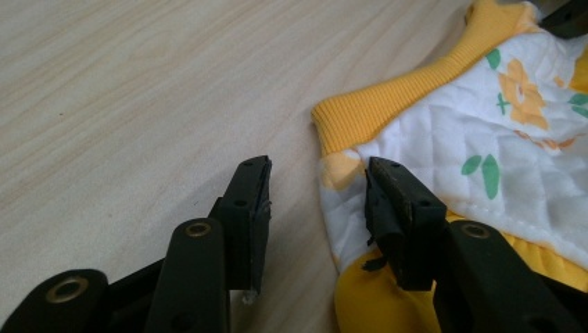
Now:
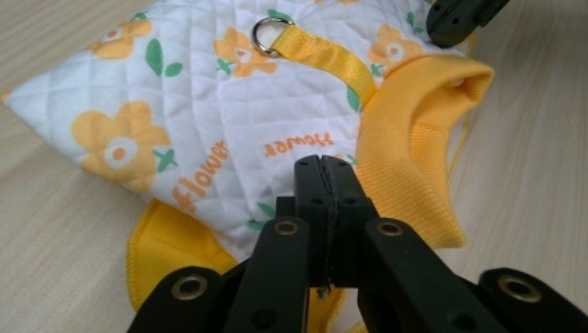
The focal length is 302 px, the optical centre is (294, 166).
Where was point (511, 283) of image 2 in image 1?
on the gripper
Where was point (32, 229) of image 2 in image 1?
out of view
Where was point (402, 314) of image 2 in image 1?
on the gripper
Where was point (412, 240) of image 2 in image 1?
on the gripper
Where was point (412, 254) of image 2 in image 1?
on the gripper
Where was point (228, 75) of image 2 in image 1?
moved
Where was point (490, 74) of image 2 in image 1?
out of view
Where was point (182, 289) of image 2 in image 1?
on the gripper
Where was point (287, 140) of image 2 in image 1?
out of view
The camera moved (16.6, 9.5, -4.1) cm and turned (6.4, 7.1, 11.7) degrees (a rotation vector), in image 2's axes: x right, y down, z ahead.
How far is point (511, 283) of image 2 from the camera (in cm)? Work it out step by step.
Same point in image 1: it moves with the camera, so can't triangulate
Depth by eye ≈ 5.7 cm
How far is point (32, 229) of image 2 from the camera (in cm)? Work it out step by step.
Same point in image 1: out of view, so can't triangulate
Depth by eye ≈ 11.8 cm
